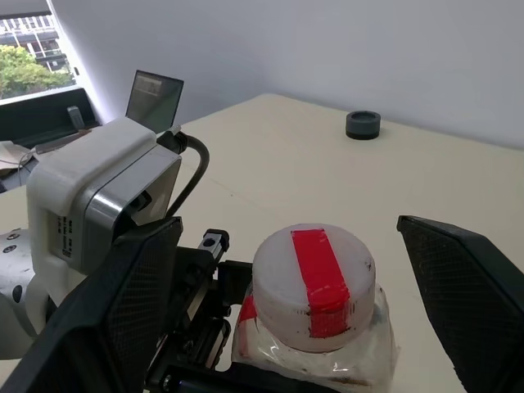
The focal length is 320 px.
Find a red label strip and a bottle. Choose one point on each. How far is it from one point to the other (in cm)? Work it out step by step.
Red label strip: pixel (328, 292), depth ≈ 8.0 cm
Bottle: pixel (313, 323), depth ≈ 8.1 cm
Gap across the image ≈ 0.9 cm
Depth gap = 8.1 - 8.0 = 0.1 cm
Distance = √(gap across the image² + depth gap²) = √(0.9² + 0.1²) = 0.9 cm
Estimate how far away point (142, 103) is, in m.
0.860
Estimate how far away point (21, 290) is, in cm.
14.5
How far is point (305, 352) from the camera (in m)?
0.091
